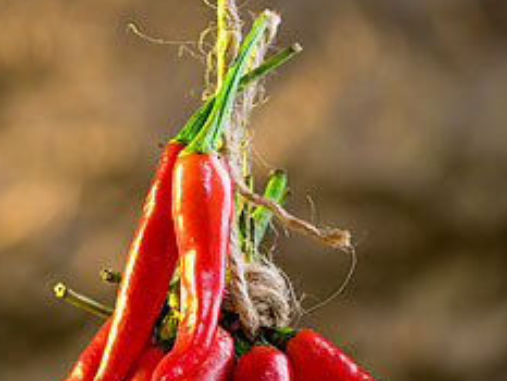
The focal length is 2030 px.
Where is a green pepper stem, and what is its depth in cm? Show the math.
Position in the image: (227, 92)
Endpoints: (199, 151), (266, 11)
Span in pixels = √((266 − 199)² + (151 − 11)²) = 155 px
True span ≈ 3.8 cm
Depth = focal length × true span ÷ span in pixels = 2030 × 3.8 ÷ 155 = 49.8 cm
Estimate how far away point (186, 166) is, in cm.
48.8
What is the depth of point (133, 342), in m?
0.50
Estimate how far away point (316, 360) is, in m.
0.50
